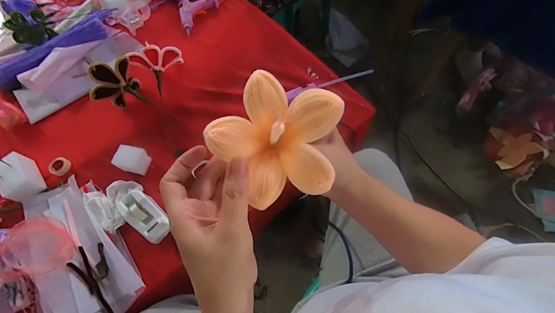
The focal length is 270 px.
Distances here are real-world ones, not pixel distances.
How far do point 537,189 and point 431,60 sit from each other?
67.3 centimetres

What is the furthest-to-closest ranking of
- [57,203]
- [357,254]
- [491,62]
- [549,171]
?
[491,62] > [549,171] > [57,203] > [357,254]

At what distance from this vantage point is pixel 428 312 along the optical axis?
0.676 feet

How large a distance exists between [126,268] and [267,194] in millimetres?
388

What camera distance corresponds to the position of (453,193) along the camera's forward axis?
1.037 m

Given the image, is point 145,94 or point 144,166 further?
point 145,94

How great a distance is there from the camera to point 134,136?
1.980 feet

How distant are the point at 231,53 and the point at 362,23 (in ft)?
4.619

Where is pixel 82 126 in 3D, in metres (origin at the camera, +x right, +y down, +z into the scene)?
(-0.443, -0.069, 0.606)

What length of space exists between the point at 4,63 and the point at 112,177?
41.1cm

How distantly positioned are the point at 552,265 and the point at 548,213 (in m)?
1.039

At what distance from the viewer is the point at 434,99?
3.986ft

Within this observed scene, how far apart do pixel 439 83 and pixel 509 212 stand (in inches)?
23.97

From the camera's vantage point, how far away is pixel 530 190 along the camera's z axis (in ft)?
3.294

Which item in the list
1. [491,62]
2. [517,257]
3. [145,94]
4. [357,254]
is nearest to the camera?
[517,257]

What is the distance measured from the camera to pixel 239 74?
0.666 meters

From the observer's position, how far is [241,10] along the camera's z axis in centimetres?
74.1

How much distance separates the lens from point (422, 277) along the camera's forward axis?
0.249 meters

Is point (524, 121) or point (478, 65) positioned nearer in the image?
point (524, 121)

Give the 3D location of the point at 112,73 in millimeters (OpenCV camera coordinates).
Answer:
(-342, -173, 555)

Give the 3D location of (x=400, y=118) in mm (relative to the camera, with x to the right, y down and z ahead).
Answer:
(547, -167, 1189)

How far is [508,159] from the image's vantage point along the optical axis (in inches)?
41.07

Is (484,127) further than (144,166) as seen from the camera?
Yes
